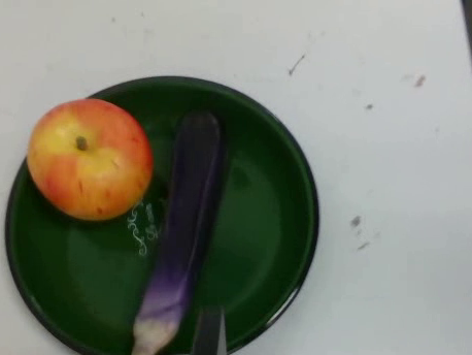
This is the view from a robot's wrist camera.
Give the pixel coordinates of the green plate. column 264, row 221
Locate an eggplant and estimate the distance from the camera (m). column 181, row 249, 0.425 m
